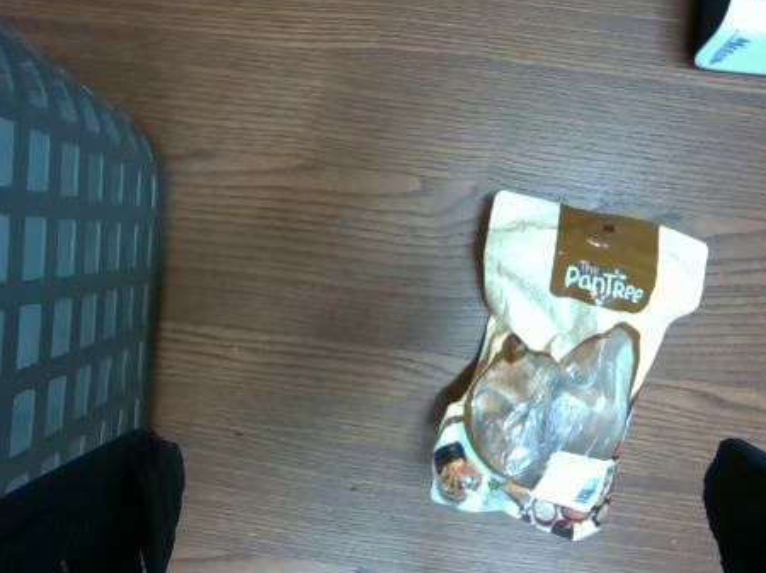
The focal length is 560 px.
Q1. If you pan a magnifier upward starting at the photo's bottom edge, which of the barcode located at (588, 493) or the packet located at (591, 274) does it pass over first?
a. the packet b. the barcode
A1. b

Q2. For the quickest grab of the barcode, should the gripper parked at the left or right edge of the picture be used?
a. right b. left
A2. a

Q3. If the gripper is at the image centre, which way, right or left, must it move in the image to reach the packet located at (591, 274)?
a. left b. right
A3. b

